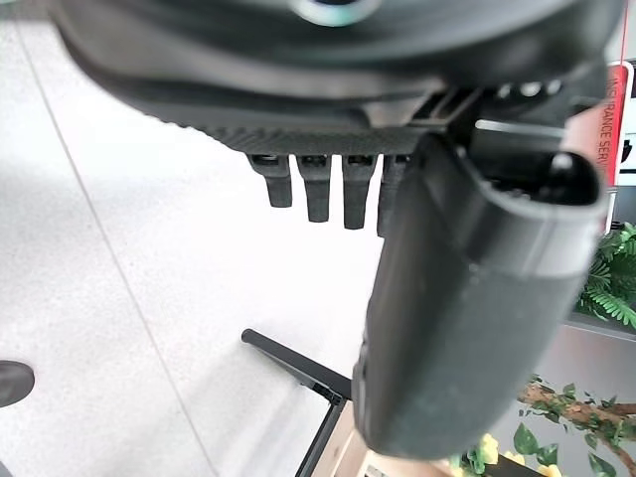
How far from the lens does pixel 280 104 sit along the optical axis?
60 millimetres

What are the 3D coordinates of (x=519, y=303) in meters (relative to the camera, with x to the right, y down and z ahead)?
(0.038, 0.011, 0.061)

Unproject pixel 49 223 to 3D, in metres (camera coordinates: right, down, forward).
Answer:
(-0.405, -0.034, 0.430)

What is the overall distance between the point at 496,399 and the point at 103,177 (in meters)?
0.586

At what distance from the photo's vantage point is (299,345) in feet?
2.876

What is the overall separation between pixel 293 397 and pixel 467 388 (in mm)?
910

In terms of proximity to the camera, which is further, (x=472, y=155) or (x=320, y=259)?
(x=320, y=259)

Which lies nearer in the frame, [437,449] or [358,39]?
[358,39]

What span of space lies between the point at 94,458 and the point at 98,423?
6.2cm

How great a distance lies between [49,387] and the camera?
1.466ft

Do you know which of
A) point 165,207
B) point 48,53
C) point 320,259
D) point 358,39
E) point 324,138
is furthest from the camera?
point 320,259

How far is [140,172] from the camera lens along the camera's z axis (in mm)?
516

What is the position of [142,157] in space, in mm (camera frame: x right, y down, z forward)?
(-324, -153, 517)

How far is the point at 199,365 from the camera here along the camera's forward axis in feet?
2.082

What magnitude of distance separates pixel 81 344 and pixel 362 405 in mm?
564

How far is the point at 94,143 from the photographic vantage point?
463 mm

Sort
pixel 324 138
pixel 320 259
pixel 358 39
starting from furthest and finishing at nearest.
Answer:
pixel 320 259 → pixel 324 138 → pixel 358 39

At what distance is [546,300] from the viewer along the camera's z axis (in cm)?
6.1

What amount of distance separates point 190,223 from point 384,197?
54.9 centimetres

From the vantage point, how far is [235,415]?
2.364 ft

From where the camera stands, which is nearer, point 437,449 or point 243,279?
point 437,449

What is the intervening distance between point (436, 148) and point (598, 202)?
0.099 ft

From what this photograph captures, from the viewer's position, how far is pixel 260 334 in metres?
0.706
